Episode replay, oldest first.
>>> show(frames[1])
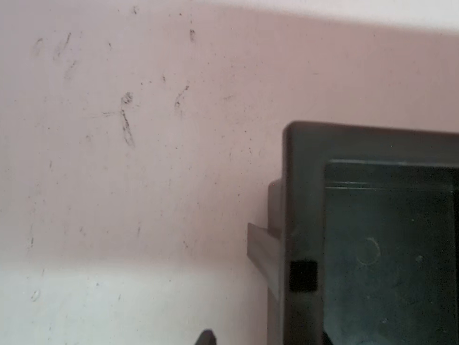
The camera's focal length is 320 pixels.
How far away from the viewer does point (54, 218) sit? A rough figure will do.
15 centimetres

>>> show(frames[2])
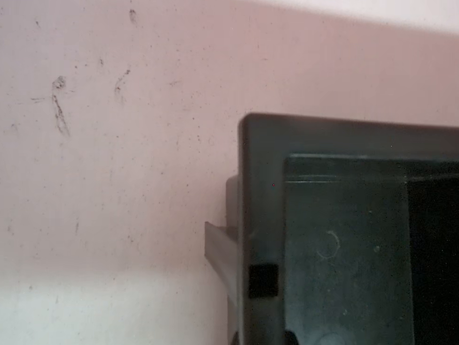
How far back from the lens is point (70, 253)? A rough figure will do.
14 centimetres

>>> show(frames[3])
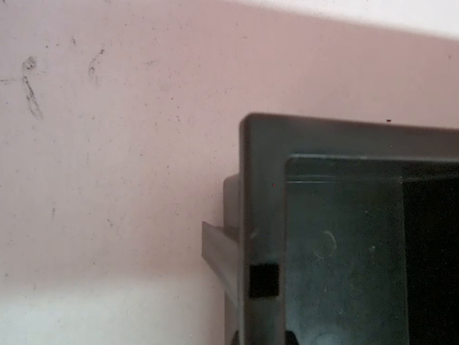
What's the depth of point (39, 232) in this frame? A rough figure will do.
13 centimetres

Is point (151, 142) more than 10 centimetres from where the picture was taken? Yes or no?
Yes

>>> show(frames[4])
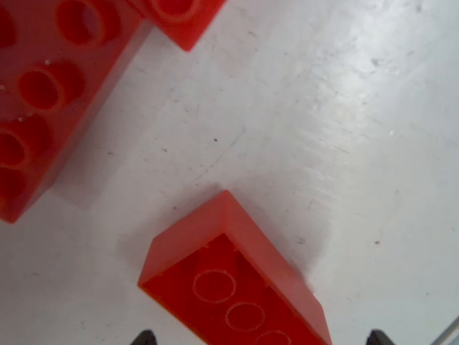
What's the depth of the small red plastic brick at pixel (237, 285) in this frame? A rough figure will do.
9 centimetres

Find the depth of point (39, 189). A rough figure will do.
9 centimetres

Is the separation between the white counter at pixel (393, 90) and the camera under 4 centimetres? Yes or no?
No

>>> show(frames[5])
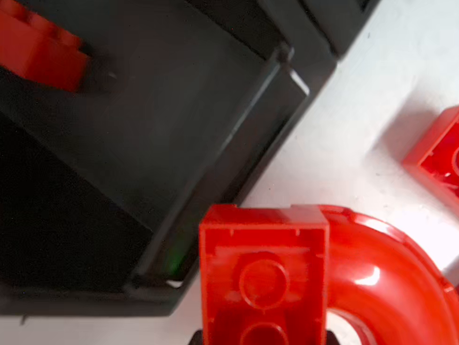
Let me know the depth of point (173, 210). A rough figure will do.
11 centimetres

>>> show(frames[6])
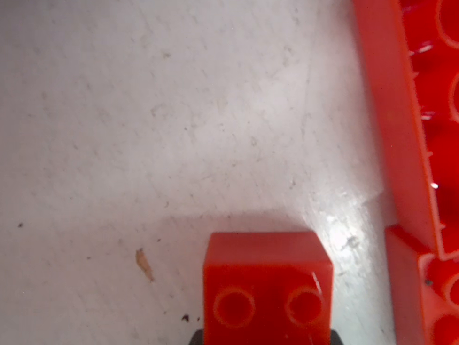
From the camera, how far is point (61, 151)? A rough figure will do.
9 centimetres

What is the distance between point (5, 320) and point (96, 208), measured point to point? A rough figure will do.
4 centimetres

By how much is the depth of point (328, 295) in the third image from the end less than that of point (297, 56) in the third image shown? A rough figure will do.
4 centimetres

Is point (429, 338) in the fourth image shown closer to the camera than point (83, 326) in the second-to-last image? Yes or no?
Yes

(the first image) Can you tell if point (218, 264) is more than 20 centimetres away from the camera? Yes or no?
No

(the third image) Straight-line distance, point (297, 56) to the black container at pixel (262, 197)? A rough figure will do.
11 centimetres

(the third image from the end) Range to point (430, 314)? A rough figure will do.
13 centimetres

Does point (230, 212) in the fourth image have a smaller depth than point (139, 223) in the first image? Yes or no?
Yes

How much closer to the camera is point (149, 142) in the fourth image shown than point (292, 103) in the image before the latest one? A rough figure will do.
2 centimetres

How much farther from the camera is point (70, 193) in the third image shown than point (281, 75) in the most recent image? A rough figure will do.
5 centimetres

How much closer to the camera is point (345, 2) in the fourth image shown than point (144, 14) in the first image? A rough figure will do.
8 centimetres

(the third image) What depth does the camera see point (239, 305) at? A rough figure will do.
7 centimetres

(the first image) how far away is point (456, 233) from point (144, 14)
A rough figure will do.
19 centimetres

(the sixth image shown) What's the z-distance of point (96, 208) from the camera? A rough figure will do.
9 centimetres

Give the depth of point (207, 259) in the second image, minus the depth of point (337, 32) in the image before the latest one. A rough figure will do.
3 centimetres

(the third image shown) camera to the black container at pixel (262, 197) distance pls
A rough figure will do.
7 centimetres

